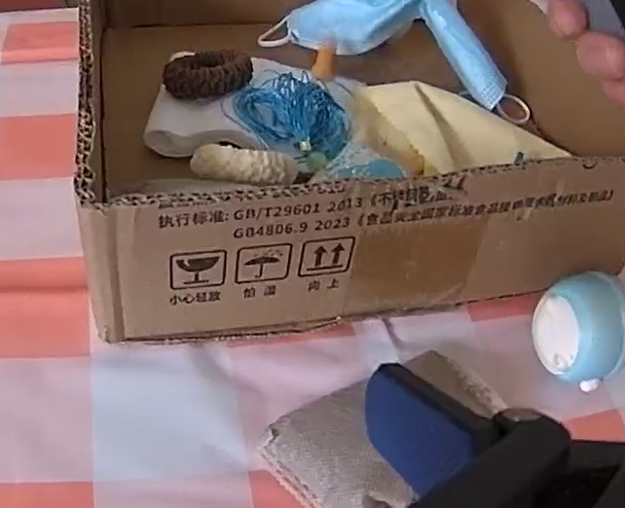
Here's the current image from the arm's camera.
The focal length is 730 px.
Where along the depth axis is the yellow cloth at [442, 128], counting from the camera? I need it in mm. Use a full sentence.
The z-distance from the camera to the yellow cloth at [442, 128] is 369 millimeters.
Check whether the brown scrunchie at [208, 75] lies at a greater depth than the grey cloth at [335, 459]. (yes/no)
Yes.
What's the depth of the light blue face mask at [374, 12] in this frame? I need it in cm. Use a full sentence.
The light blue face mask at [374, 12] has a depth from the camera of 39.6 centimeters.
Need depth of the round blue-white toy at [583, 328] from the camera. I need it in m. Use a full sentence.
The range from the camera to the round blue-white toy at [583, 328] is 0.282 meters.
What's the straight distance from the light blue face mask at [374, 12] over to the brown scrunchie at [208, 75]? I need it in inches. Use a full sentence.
Measured in 3D, the distance from the light blue face mask at [374, 12] to the brown scrunchie at [208, 75] is 4.3 inches.
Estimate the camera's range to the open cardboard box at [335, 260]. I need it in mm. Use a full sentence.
The distance from the camera to the open cardboard box at [335, 260] is 278 millimeters.
